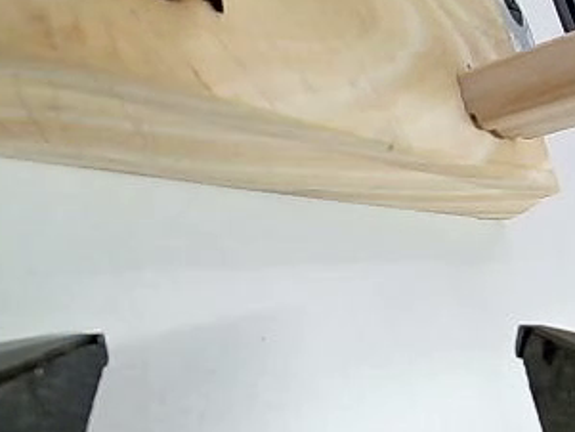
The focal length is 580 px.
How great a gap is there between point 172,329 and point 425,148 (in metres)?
0.087

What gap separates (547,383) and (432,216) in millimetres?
130

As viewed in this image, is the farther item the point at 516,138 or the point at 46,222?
the point at 516,138

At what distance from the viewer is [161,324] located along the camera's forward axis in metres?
0.115

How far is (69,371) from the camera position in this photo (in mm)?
84

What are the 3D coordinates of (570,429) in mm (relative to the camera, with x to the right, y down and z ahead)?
(41, 31, 78)

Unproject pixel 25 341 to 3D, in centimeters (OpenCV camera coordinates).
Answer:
(-3.8, 1.9, 8.7)

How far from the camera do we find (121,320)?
0.109 m

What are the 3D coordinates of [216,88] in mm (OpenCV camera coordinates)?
(-13, -23, 109)

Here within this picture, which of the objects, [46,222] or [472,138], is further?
[472,138]

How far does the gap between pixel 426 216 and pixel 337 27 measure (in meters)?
0.087

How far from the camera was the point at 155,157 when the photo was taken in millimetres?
122

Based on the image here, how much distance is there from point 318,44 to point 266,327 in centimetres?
6.6

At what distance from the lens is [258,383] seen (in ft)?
0.413

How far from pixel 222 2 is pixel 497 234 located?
0.573ft

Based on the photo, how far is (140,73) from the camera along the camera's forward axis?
9.8 centimetres

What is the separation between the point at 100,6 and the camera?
9.6cm

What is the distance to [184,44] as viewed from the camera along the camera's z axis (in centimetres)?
10.7

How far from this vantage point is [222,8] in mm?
117
